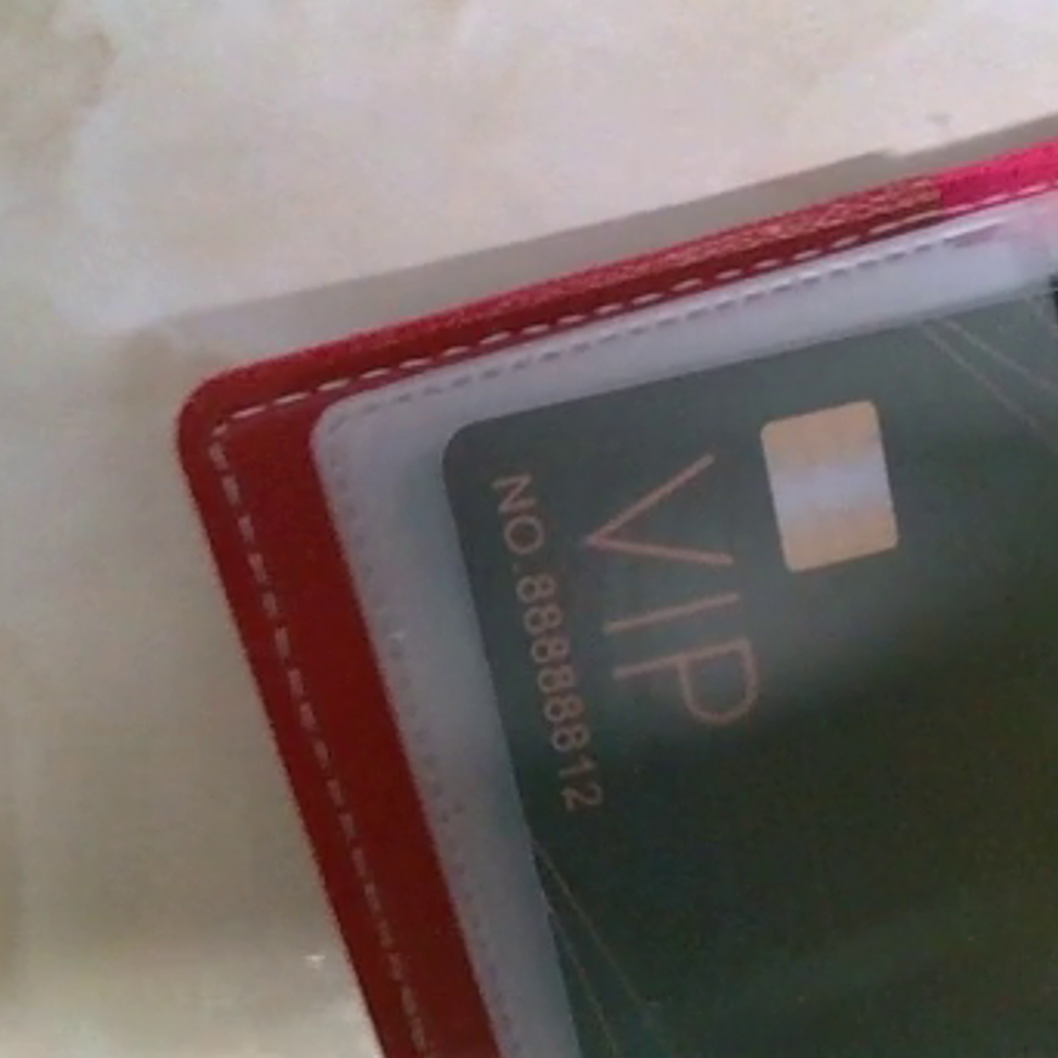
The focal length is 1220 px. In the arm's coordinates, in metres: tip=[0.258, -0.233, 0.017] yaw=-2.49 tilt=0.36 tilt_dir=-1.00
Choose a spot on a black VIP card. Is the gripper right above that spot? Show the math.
Black VIP card: pixel (849, 617)
Where the gripper would land: (587, 893)
Gap right in the picture ≈ 0.019 m
Gap up in the picture ≈ 0.023 m
Picture right, in the arm's axes = (cos(yaw), sin(yaw)) = (cos(-2.49), sin(-2.49)) = (-0.795, -0.606)
Picture up, in the arm's axes = (-sin(yaw), cos(yaw)) = (0.606, -0.795)
Move = gap right · picture right + gap up · picture up = 0.019 · (-0.795, -0.606) + 0.023 · (0.606, -0.795) = (-0.001, -0.030) m
Target = tip + move = (0.258, -0.233) + (-0.001, -0.030) = (0.257, -0.263) m
Distance to move = √((-0.001)² + (-0.030)²) = 0.030 m
Lined up (within 0.02 m)? 0.030 ≥ 0.02, so no
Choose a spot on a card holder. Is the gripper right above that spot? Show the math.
Card holder: pixel (511, 610)
Where the gripper would land: (587, 893)
Gap right in the picture ≈ -0.005 m
Gap up in the picture ≈ 0.024 m
Picture right, in the arm's axes = (cos(yaw), sin(yaw)) = (cos(-2.49), sin(-2.49)) = (-0.795, -0.606)
Picture up, in the arm's axes = (-sin(yaw), cos(yaw)) = (0.606, -0.795)
Move = gap right · picture right + gap up · picture up = -0.005 · (-0.795, -0.606) + 0.024 · (0.606, -0.795) = (0.019, -0.016) m
Target = tip + move = (0.258, -0.233) + (0.019, -0.016) = (0.277, -0.249) m
Distance to move = √(0.019² + (-0.016)²) = 0.025 m
Lined up (within 0.02 m)? 0.025 ≥ 0.02, so no
